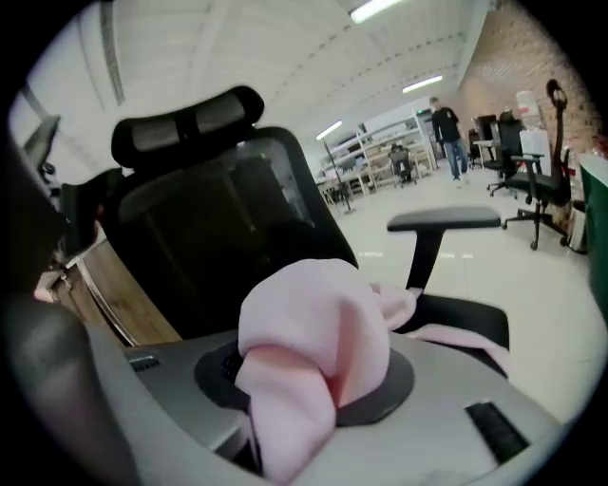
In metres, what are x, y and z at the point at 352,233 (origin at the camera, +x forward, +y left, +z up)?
(2.213, -0.725, 0.200)

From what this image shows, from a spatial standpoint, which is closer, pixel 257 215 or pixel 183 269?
pixel 183 269

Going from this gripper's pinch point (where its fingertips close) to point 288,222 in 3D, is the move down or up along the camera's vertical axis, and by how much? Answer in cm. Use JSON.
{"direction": "up", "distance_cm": 10.7}

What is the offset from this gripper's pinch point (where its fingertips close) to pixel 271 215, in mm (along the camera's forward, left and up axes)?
(207, 75, 120)

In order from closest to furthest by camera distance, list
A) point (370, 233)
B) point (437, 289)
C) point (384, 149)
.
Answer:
point (437, 289) < point (370, 233) < point (384, 149)

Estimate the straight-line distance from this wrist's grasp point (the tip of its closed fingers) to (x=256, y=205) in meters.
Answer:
0.260

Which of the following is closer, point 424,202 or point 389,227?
point 389,227

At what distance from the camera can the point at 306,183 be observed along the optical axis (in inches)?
14.66

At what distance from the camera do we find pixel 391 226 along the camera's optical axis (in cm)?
29.0

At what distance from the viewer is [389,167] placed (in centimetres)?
421.3

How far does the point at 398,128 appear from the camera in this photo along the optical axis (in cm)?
341.9

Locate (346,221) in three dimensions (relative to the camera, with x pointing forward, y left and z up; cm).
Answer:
(285.0, -79.6, 49.1)

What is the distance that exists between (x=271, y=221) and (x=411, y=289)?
0.418 m

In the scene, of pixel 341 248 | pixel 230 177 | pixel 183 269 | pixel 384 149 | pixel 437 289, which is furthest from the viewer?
pixel 384 149

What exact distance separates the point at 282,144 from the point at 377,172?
561.7 centimetres

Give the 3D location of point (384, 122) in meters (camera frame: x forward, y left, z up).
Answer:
(3.665, -2.644, 4.231)

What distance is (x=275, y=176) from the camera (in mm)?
328

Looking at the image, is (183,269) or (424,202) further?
(424,202)

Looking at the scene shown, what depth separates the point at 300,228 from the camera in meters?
0.347

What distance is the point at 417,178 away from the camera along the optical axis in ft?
11.698

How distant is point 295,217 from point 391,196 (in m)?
3.649

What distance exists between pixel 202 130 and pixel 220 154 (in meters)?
0.068

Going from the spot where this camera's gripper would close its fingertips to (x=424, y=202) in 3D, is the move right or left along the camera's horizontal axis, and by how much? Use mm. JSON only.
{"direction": "right", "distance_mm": 1958}

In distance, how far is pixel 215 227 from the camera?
253 millimetres

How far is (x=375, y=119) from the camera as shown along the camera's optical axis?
3.758m

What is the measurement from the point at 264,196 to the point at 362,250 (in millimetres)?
1550

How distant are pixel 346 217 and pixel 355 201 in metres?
1.425
